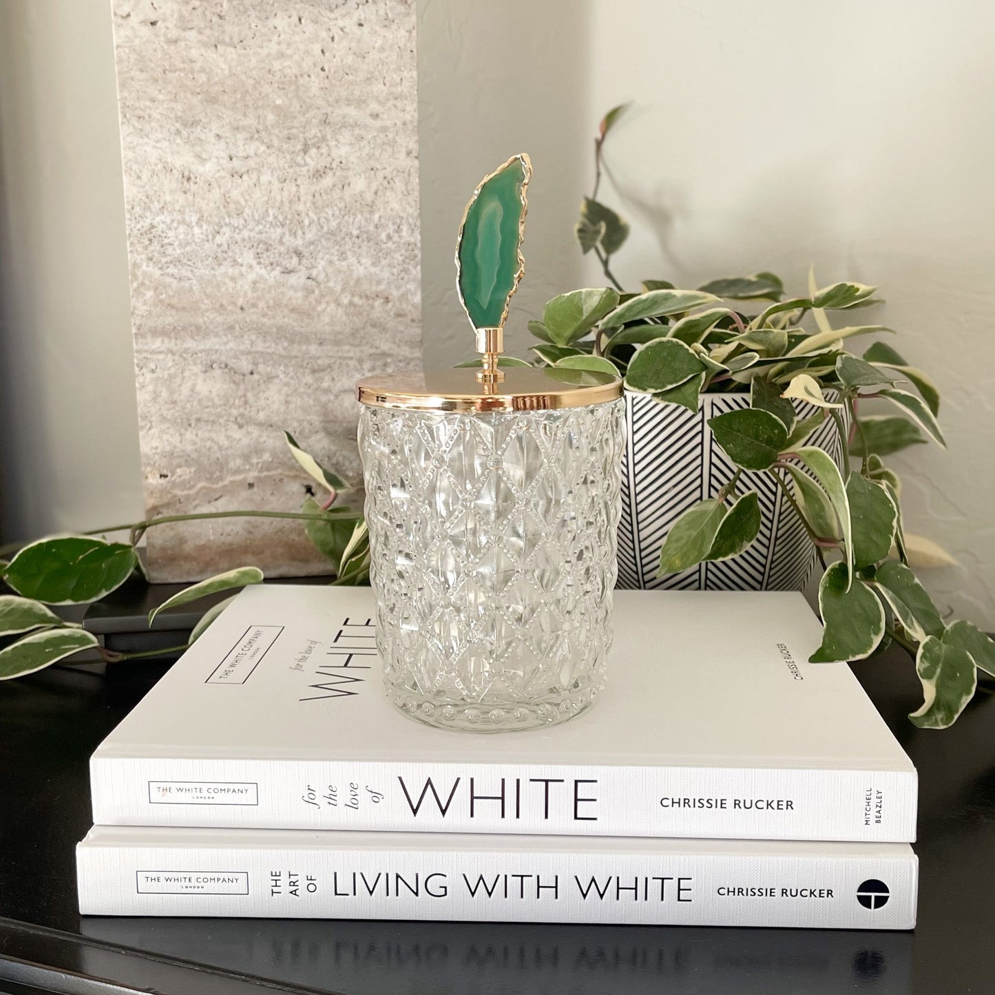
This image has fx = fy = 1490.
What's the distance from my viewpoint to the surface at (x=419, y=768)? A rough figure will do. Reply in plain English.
I'd estimate 48 centimeters.
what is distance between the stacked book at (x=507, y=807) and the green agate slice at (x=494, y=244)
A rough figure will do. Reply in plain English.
About 19 centimeters, straight-line.
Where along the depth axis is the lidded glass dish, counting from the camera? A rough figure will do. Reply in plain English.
50 centimeters from the camera.
